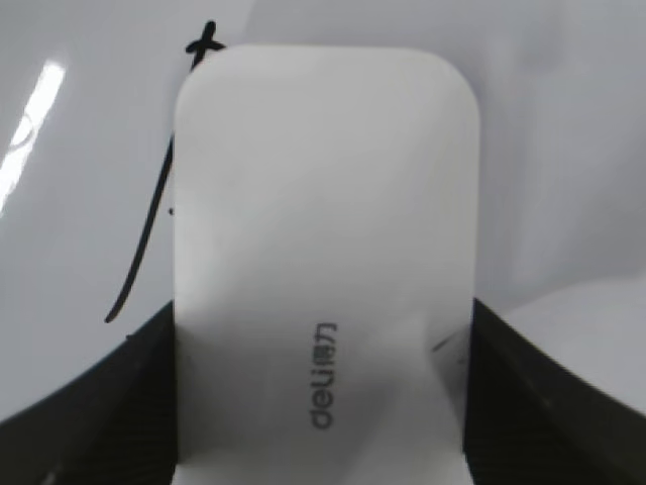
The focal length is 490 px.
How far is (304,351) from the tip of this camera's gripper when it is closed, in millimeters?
22

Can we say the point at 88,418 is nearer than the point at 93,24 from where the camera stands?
Yes

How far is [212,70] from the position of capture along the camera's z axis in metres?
0.098

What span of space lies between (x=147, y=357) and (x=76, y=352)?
0.073m

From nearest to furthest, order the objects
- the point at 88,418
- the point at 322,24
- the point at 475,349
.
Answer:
the point at 88,418 → the point at 475,349 → the point at 322,24

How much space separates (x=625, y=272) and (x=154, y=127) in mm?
133

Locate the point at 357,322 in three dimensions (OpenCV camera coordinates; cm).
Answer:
(0.7, 2.0, 9.9)

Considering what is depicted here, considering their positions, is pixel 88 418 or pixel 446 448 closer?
pixel 88 418

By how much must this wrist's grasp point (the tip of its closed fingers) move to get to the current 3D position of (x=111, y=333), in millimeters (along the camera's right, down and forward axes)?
(-61, 7, 24)

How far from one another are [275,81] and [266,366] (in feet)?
0.187

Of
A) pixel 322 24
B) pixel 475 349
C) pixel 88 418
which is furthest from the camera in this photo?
pixel 322 24

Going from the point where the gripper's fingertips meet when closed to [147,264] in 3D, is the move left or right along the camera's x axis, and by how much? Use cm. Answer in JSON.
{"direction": "left", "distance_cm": 4.9}

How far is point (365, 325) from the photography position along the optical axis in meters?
0.099

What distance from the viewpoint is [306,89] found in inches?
3.89

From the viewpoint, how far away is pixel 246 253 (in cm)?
9.9

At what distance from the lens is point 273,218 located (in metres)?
0.099

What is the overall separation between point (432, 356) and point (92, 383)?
0.062 m

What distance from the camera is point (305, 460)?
99mm

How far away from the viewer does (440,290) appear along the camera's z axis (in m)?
0.100

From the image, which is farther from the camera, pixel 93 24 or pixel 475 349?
pixel 93 24

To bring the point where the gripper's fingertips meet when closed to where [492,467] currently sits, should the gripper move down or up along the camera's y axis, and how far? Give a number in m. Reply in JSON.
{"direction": "down", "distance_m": 0.019}

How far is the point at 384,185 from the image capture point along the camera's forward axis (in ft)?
0.326

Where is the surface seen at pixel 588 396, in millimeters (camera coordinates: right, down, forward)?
(40, 26, 76)

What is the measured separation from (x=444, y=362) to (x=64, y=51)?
12.2cm

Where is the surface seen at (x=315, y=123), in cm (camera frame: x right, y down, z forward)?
(-0.2, -2.0, 9.9)

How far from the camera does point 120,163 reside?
5.35 inches

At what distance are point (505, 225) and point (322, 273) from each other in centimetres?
6.2
